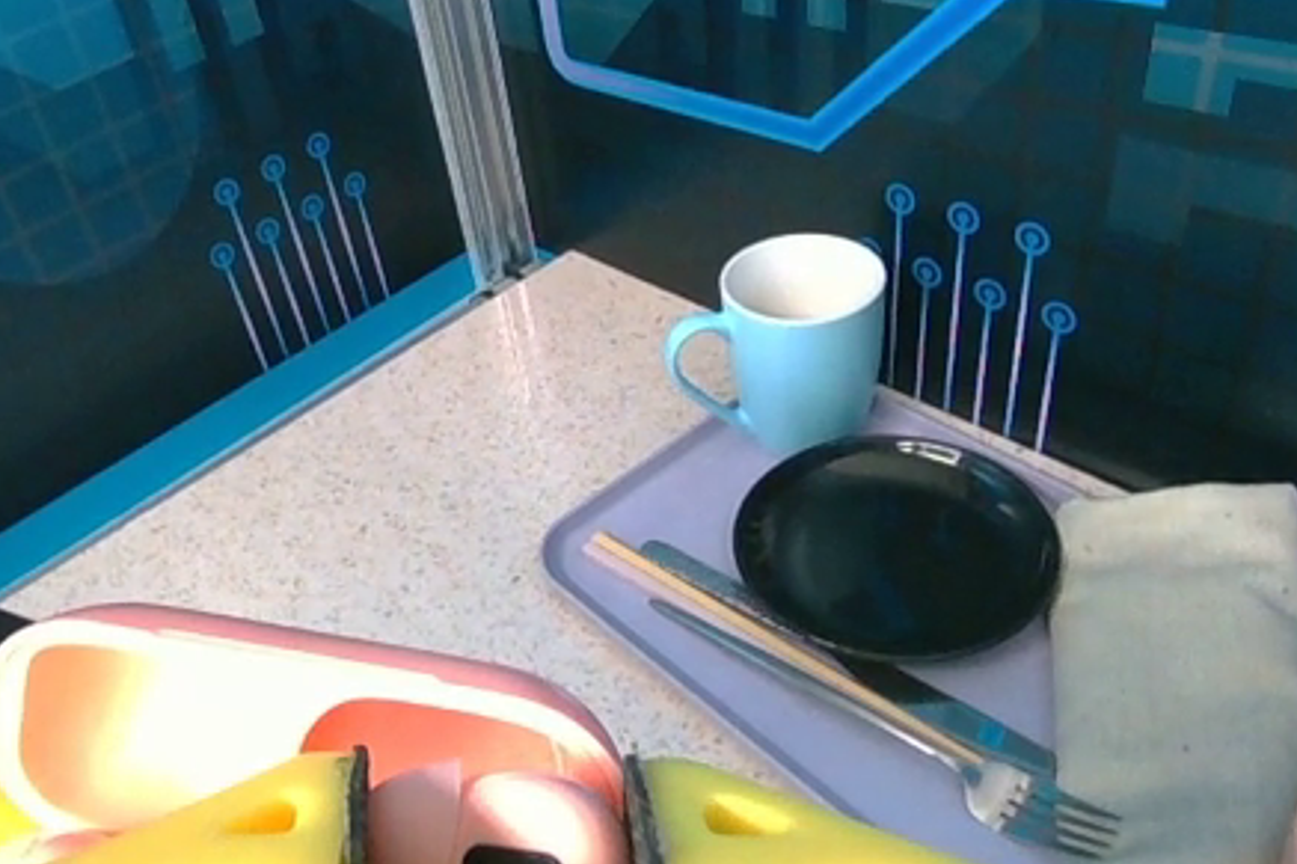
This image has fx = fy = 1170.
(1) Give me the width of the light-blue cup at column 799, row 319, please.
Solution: about 94 millimetres
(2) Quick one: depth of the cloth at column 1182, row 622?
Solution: about 483 millimetres
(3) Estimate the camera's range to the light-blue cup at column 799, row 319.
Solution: about 628 millimetres
